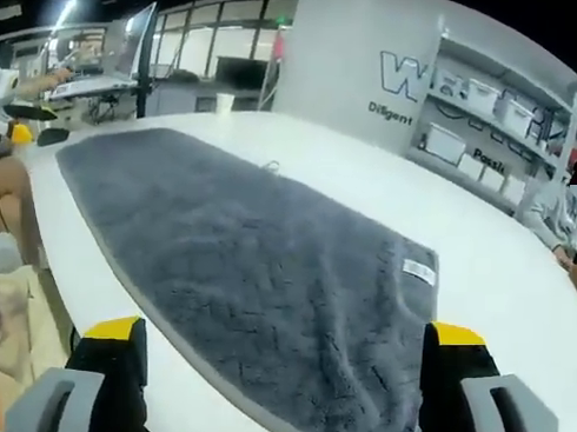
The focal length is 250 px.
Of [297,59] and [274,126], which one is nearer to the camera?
[274,126]

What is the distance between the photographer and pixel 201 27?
3.426 metres

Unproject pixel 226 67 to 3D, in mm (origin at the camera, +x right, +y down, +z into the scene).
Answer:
(-898, -2204, 3152)

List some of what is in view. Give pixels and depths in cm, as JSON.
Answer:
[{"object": "small white label", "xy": [419, 270], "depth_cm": 29.9}]

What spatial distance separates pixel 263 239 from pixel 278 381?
0.165 m

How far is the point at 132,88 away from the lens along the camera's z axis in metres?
0.534

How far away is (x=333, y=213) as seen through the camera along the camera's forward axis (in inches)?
14.98

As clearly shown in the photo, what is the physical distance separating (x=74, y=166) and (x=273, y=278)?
0.403 metres

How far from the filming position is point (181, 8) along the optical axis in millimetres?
3401

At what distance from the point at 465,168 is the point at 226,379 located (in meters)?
2.395

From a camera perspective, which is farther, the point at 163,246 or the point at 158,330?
the point at 163,246

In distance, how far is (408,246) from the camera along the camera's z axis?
345 mm

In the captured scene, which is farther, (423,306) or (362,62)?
(362,62)

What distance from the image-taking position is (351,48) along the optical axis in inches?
88.33

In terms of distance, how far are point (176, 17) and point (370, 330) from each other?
231.58 inches

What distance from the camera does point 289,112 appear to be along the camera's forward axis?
2822 mm

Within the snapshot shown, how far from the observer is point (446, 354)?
0.218 ft

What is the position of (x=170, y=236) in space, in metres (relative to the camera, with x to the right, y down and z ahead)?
(-0.128, 0.022, 0.249)
